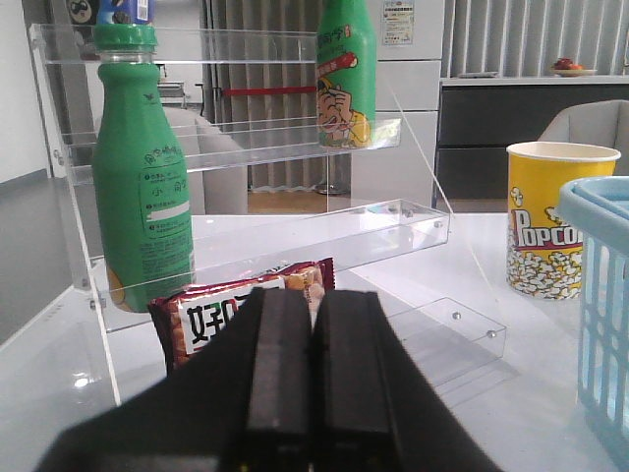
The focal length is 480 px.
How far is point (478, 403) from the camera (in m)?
0.414
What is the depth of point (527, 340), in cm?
50.5
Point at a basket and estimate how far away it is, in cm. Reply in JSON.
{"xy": [593, 202], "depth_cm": 32.7}
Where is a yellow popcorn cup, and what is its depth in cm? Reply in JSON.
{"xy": [544, 246], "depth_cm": 56.7}
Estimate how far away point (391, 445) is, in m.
0.068
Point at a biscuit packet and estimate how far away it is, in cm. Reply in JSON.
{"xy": [189, 317], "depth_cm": 32.6}
